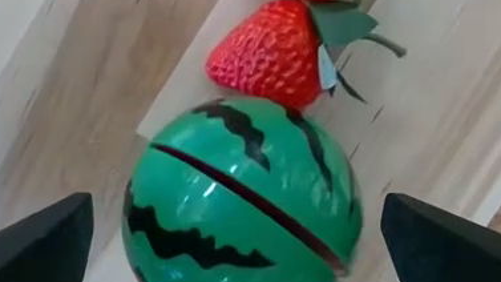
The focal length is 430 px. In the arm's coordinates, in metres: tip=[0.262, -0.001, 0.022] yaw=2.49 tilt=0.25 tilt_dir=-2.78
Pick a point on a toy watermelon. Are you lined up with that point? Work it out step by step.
Toy watermelon: at (238, 224)
Going straight down, the gripper lands at: (249, 216)
Offset right in the image ~ -0.006 m
Offset up in the image ~ 0.005 m
Image right, in the arm's axes = (cos(yaw), sin(yaw)) = (cos(2.49), sin(2.49)) = (-0.795, 0.606)
Image up, in the arm's axes = (-sin(yaw), cos(yaw)) = (-0.606, -0.795)
Move = offset right * image right + offset up * image up = -0.006 * (-0.795, 0.606) + 0.005 * (-0.606, -0.795) = (0.002, -0.008) m
Target = tip + move = (0.262, -0.001) + (0.002, -0.008) = (0.264, -0.009) m
Length of the move = sqrt(0.002**2 + (-0.008)**2) = 0.008 m
Lined up (within 0.02 m)? 0.008 < 0.02, so yes
